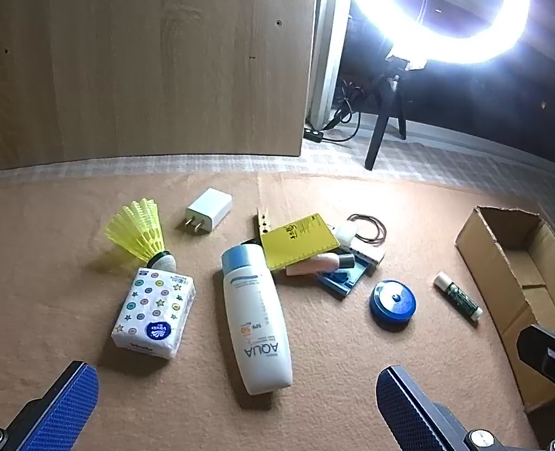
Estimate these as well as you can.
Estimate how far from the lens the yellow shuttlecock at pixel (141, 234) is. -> 31.1cm
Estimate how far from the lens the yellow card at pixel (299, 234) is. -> 35.0cm
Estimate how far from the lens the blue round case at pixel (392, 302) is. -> 31.9cm
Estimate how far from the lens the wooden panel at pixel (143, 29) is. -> 38.6cm
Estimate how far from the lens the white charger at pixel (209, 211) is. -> 37.0cm
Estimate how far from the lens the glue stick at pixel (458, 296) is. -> 34.0cm
